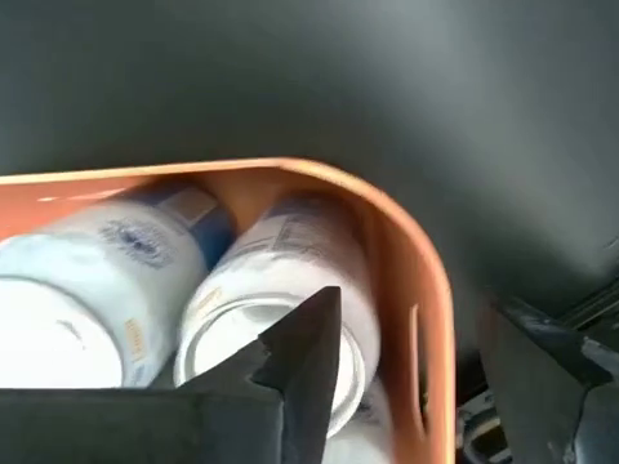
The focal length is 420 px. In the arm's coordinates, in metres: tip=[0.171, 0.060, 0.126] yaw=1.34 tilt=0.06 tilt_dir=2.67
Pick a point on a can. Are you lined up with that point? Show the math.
Can: at (44, 311)
Spot straight below the gripper: (383, 198)
Gap right in the picture ≈ -0.102 m
Gap up in the picture ≈ -0.007 m
Picture right, in the arm's axes = (cos(yaw), sin(yaw)) = (cos(1.34), sin(1.34)) = (0.229, 0.973)
Picture up, in the arm's axes = (-sin(yaw), cos(yaw)) = (-0.973, 0.229)
Move = gap right · picture right + gap up · picture up = -0.102 · (0.229, 0.973) + (-0.007) · (-0.973, 0.229) = (-0.017, -0.101) m
Target = tip + move = (0.171, 0.060) + (-0.017, -0.101) = (0.154, -0.041) m
Length of the move = √((-0.017)² + (-0.101)²) = 0.102 m
Lined up (within 0.02 m)? 0.102 ≥ 0.02, so no
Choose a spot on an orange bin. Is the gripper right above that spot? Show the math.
Orange bin: at (1, 206)
Spot straight below the gripper: (383, 198)
Gap right in the picture ≈ -0.213 m
Gap up in the picture ≈ -0.005 m
Picture right, in the arm's axes = (cos(yaw), sin(yaw)) = (cos(1.34), sin(1.34)) = (0.229, 0.973)
Picture up, in the arm's axes = (-sin(yaw), cos(yaw)) = (-0.973, 0.229)
Move = gap right · picture right + gap up · picture up = -0.213 · (0.229, 0.973) + (-0.005) · (-0.973, 0.229) = (-0.044, -0.208) m
Target = tip + move = (0.171, 0.060) + (-0.044, -0.208) = (0.127, -0.148) m
Length of the move = √((-0.044)² + (-0.208)²) = 0.213 m
Lined up (within 0.02 m)? 0.213 ≥ 0.02, so no
